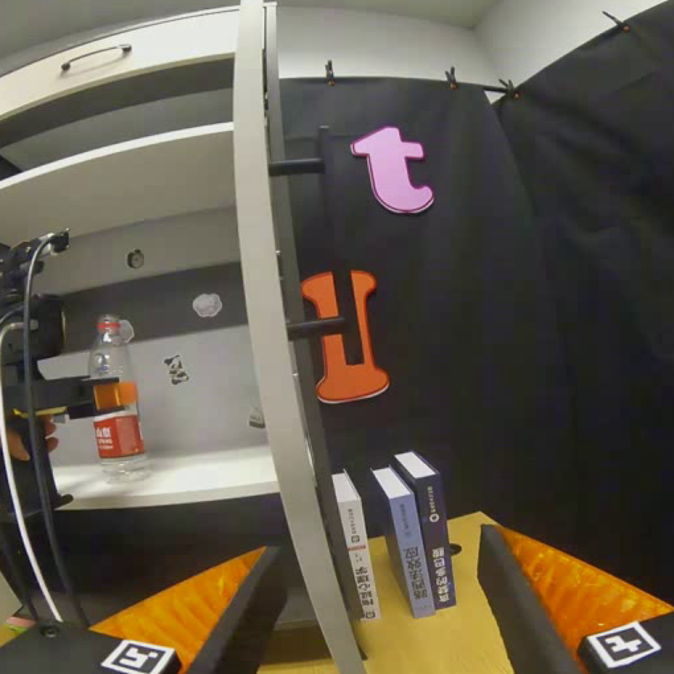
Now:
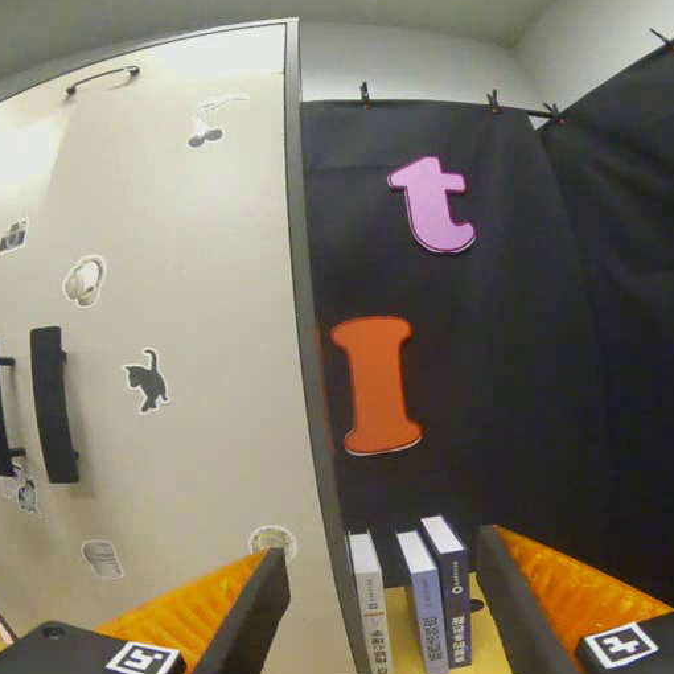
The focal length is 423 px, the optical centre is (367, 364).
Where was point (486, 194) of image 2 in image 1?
[445, 161]
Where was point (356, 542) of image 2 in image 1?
[336, 480]
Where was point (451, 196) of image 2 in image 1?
[410, 162]
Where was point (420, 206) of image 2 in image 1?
[382, 171]
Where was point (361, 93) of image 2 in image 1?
[326, 71]
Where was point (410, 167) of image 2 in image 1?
[372, 136]
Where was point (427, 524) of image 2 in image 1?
[400, 458]
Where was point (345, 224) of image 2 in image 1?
[315, 187]
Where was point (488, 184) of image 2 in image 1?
[446, 151]
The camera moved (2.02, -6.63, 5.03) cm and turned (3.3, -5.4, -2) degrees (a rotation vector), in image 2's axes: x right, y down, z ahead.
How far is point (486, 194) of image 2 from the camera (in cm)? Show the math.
Match in image 1: (445, 161)
Lens distortion: too large to triangulate
Depth by eye ≈ 103.7 cm
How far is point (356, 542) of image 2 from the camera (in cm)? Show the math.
Match in image 1: (336, 480)
Lens distortion: too large to triangulate
Depth by eye ≈ 63.8 cm
